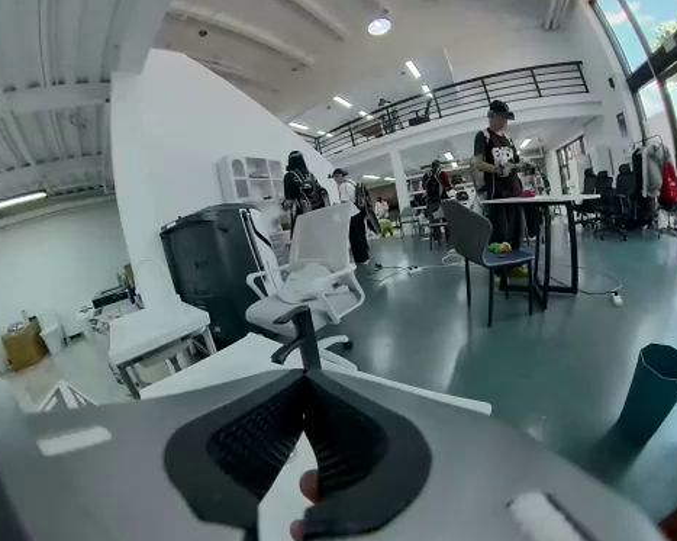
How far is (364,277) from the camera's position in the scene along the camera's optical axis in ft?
9.092

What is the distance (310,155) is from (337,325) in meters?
3.521

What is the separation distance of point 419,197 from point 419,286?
397.0 cm

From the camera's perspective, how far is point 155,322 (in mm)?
857

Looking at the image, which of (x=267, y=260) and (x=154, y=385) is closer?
(x=154, y=385)

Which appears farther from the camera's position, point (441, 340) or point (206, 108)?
point (206, 108)

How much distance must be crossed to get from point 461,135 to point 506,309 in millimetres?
4735

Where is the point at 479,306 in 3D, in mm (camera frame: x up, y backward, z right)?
(-272, -1521, 1050)

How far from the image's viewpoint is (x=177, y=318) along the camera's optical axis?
89.0cm

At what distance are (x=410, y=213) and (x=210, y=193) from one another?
439.2cm

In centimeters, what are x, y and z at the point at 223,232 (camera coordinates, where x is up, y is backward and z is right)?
(23.6, -123.8, -71.4)

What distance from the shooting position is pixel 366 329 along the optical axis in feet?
4.991

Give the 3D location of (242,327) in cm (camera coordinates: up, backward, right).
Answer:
(-37.6, -131.5, -61.5)

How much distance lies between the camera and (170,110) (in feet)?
5.660

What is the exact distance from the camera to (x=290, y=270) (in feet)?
4.251

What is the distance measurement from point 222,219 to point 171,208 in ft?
4.236

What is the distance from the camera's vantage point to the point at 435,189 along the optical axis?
3.730 m

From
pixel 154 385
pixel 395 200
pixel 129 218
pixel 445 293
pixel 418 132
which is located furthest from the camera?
pixel 395 200

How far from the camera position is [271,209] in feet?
9.857

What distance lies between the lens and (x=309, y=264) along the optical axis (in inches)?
46.78

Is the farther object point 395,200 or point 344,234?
point 395,200

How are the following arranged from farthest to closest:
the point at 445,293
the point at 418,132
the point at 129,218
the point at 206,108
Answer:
the point at 418,132, the point at 206,108, the point at 445,293, the point at 129,218

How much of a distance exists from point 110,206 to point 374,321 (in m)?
5.093
